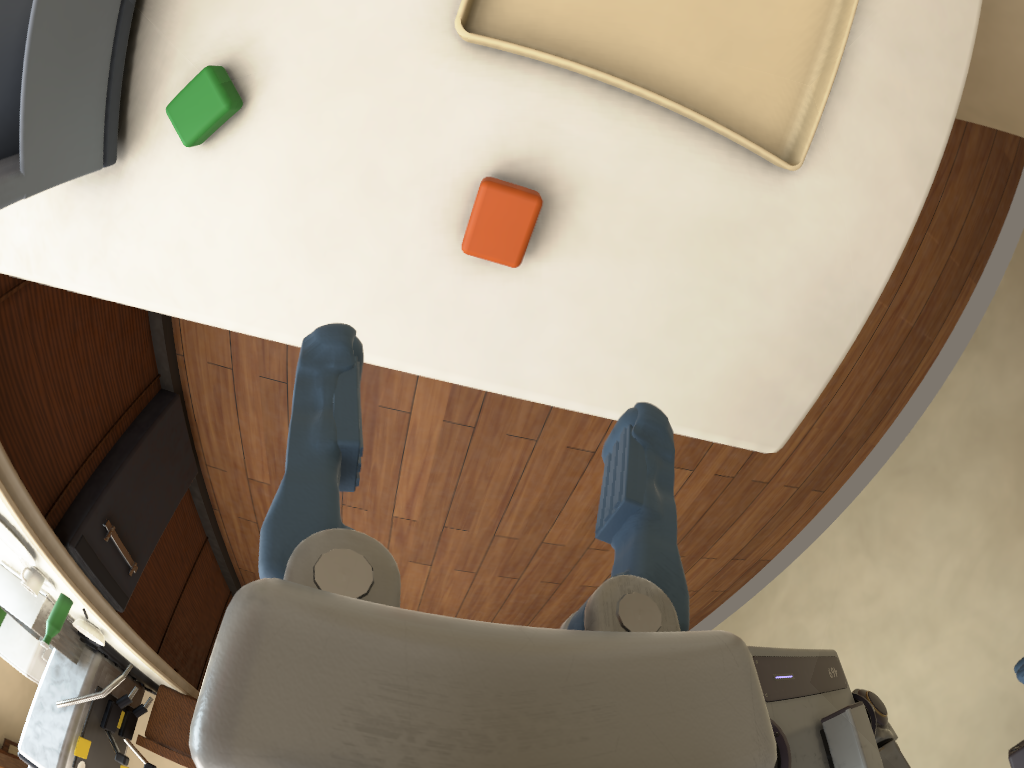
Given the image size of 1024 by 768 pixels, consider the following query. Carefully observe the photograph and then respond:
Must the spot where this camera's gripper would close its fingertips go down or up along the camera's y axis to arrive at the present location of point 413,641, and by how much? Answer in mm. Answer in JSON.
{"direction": "down", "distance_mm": 25}

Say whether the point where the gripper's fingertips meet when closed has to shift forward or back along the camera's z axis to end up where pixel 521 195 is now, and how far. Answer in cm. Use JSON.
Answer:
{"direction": "forward", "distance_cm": 12.3}

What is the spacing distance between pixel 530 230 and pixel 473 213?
3.6 centimetres

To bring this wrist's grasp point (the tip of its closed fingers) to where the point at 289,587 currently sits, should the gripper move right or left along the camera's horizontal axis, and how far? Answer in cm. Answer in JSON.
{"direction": "left", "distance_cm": 2.0}

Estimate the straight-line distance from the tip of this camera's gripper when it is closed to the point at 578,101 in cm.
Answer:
21.5

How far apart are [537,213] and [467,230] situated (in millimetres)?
44

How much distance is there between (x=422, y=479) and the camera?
1762mm

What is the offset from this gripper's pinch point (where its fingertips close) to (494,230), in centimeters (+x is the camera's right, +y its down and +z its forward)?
(-0.5, -9.6, 13.5)

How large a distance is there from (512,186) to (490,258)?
0.047m

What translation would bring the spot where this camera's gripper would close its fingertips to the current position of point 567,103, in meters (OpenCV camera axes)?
(0.040, -0.177, 0.111)

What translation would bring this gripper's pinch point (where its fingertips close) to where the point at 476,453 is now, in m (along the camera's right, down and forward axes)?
(-0.131, 0.264, 1.557)

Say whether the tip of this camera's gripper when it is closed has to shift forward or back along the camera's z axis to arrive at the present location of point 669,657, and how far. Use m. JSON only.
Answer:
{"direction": "back", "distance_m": 0.076}

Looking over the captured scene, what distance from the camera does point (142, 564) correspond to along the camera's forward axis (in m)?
1.201

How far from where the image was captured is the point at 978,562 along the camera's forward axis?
109.4 cm

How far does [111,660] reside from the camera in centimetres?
115.1

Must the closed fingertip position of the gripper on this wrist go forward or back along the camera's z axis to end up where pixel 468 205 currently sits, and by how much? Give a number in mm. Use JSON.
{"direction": "forward", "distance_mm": 149}

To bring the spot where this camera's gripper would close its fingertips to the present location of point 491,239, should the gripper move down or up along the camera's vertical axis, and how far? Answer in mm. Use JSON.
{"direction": "up", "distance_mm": 92}

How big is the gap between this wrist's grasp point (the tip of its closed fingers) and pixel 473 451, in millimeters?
1578

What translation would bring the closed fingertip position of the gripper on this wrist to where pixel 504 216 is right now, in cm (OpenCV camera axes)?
(0.1, -10.4, 13.0)

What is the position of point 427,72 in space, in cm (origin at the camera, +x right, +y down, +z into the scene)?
(-5.2, -19.1, 22.1)
